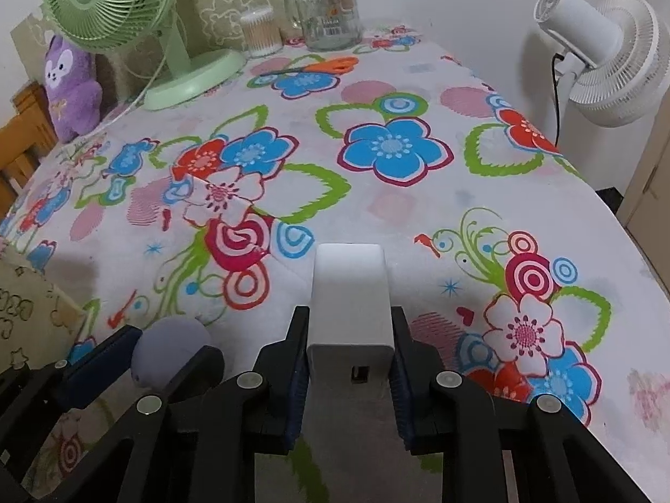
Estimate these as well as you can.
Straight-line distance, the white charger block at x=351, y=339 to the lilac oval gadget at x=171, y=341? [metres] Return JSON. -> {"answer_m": 0.093}
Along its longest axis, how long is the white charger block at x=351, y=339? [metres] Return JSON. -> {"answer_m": 0.056}
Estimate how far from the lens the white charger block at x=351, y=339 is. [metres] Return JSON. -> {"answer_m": 0.091}
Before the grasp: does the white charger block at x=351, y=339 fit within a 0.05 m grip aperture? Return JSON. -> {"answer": true}
